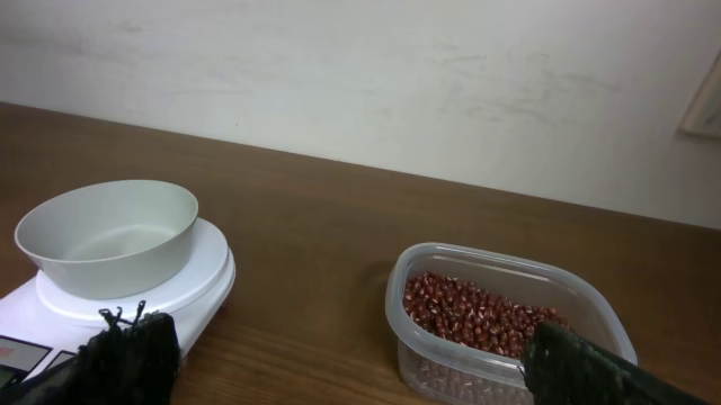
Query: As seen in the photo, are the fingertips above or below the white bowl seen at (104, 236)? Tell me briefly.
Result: In the photo, the fingertips are below the white bowl seen at (104, 236).
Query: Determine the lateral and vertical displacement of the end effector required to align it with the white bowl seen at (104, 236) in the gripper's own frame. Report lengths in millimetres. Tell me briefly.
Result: Go 227 mm left and 92 mm down.
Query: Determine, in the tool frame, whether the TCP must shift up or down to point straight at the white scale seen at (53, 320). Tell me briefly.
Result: Go down.
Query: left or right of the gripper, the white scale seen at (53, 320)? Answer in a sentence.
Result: To grasp the white scale seen at (53, 320), the jaws have to slide left.
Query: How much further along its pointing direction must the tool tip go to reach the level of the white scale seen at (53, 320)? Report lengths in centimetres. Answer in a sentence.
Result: Along the tool axis, the white scale seen at (53, 320) sits beyond the tool tip by 13.2 cm.
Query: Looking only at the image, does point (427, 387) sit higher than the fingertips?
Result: No.
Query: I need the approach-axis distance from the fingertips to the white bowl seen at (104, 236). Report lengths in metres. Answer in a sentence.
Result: In the gripper's forward direction, the gap from the tips to the white bowl seen at (104, 236) measures 0.207 m.
